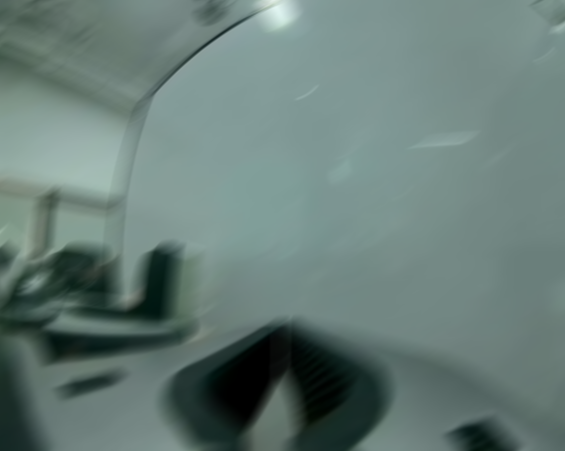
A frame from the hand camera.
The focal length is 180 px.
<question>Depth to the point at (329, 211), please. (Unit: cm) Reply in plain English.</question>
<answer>About 15.6 cm from the camera.</answer>
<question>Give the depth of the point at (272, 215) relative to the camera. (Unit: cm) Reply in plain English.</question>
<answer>Close to 18.0 cm.</answer>
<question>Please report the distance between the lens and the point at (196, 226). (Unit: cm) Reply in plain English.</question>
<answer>Its depth is about 22.6 cm.</answer>
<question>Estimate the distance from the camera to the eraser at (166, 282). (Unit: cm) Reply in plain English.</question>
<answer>12.1 cm from the camera.</answer>
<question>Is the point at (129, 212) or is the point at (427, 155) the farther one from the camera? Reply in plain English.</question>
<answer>The point at (129, 212) is the farther one.</answer>
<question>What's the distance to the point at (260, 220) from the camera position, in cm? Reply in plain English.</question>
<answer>Estimated at 18.5 cm.</answer>
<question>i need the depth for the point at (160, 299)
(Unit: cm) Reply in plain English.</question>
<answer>The depth is 11.8 cm.</answer>
